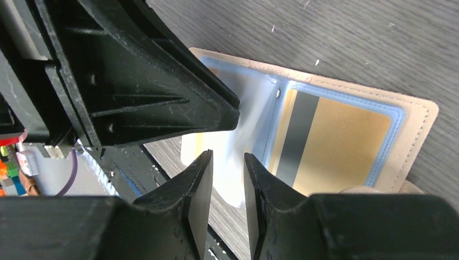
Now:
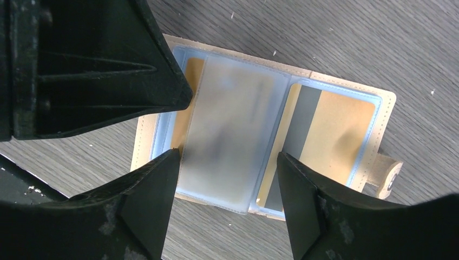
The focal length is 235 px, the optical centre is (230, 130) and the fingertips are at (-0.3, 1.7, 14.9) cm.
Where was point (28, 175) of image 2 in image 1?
[152, 158]
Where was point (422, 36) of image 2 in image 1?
out of view
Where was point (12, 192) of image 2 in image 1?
[146, 166]
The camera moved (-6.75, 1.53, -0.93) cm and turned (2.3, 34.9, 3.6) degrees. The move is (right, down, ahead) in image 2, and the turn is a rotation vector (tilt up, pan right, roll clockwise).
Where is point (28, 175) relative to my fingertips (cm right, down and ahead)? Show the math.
Same point in image 1: (152, 158)
Lens distortion: small
Without the rotation = (152, 158) rotated by (-2.3, -34.9, -3.6) degrees = (-82, 201)
Disparity in x = -82 - 28 = -110 px
Pixels from centre = -82 - 230 = -312 px
Depth = (focal length * move right - pixels from centre * move ahead) / disparity = (235 * (-6.75) - (-312) * (-0.93)) / (-110) = (-1586.25 - 290.16) / (-110) = -1876.41 / (-110) = 17.1 cm
Right of the camera: about -14.9 cm
Down from the camera: about 3.3 cm
From the fingertips = (right, down, depth) - fingertips = (-14.9, 3.3, 17.1) - (-0.3, 1.7, 14.9) = (-14.6, 1.6, 2.2) cm
Between the fingers? no
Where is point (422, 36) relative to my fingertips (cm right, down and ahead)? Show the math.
Same point in image 1: out of view, so can't triangulate
Estimated depth: about 14.2 cm
Right of the camera: about 11.7 cm
Down from the camera: about -5.8 cm
From the fingertips = (right, down, depth) - fingertips = (11.7, -5.8, 14.2) - (-0.3, 1.7, 14.9) = (12.0, -7.5, -0.7) cm
Between the fingers? no
